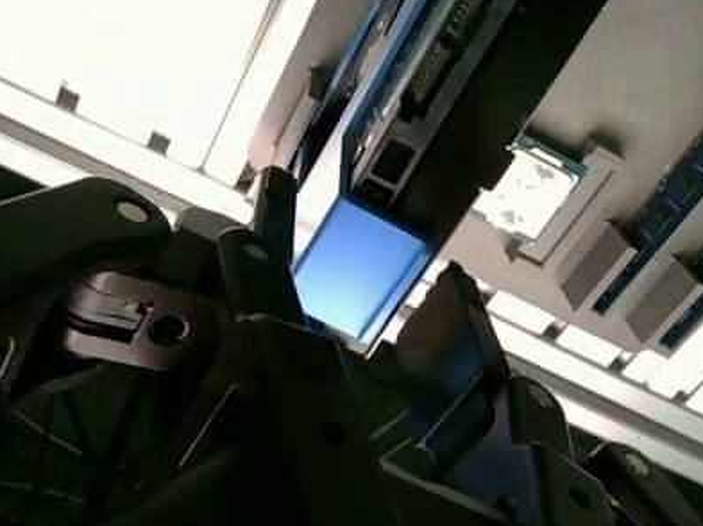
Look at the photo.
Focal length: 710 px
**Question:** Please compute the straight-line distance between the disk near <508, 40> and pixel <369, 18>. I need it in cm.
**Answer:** roughly 13.1 cm

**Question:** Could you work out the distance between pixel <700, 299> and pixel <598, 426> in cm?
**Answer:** About 9.8 cm, straight-line.

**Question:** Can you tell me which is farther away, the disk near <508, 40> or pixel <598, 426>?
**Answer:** Pixel <598, 426> is the more distant one.

